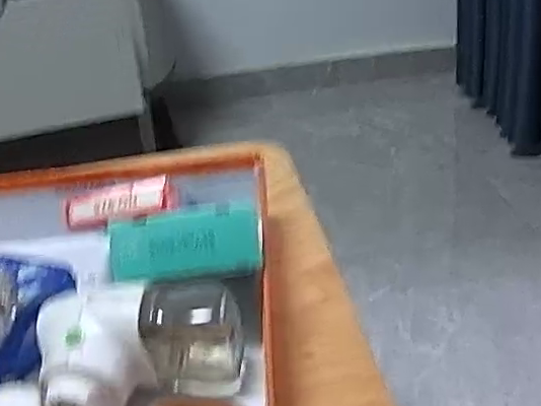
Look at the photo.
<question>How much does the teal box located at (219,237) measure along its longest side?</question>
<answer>2.8 inches</answer>
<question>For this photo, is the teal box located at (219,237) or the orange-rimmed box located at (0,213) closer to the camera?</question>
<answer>The teal box</answer>
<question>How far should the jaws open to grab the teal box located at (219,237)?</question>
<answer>1.2 inches</answer>
